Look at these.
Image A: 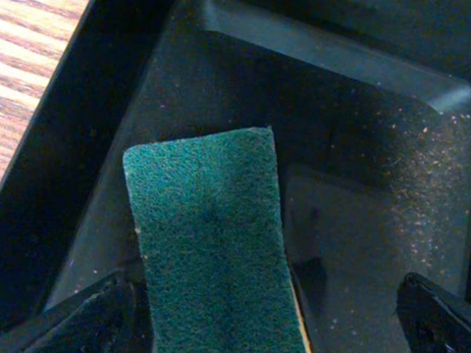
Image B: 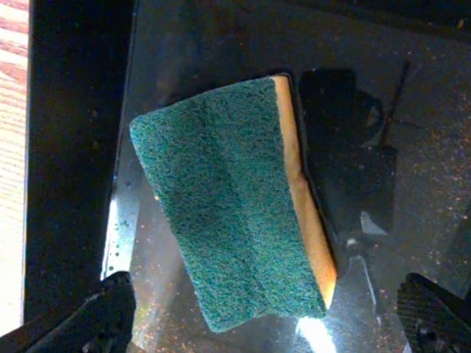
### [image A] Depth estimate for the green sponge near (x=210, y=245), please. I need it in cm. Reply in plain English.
The distance between the lens and the green sponge near (x=210, y=245) is 12.6 cm.

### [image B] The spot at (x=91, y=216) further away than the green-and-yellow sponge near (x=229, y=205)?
Yes

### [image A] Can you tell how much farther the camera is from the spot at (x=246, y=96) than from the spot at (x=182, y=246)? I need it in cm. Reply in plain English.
Relative to the spot at (x=182, y=246), the spot at (x=246, y=96) is further back by 2.5 cm.

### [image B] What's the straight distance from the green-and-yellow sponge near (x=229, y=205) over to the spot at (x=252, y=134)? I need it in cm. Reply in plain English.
The vector from the green-and-yellow sponge near (x=229, y=205) to the spot at (x=252, y=134) has a length of 2.6 cm.

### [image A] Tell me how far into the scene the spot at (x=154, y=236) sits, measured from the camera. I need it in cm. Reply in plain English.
The photo places the spot at (x=154, y=236) at a depth of 12.7 cm.

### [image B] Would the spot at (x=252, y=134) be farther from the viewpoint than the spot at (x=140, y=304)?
No

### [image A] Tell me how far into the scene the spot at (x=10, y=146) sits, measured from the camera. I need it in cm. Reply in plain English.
From the lens, the spot at (x=10, y=146) is about 14.4 cm away.

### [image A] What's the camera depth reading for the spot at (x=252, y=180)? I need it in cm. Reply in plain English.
Judging by eye, the spot at (x=252, y=180) is 13.0 cm from the camera.

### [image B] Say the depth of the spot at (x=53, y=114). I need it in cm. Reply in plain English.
The photo places the spot at (x=53, y=114) at a depth of 11.9 cm.

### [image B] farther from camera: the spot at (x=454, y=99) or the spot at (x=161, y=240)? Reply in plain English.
Out of the spot at (x=454, y=99) and the spot at (x=161, y=240), the one further from the camera is the spot at (x=161, y=240).

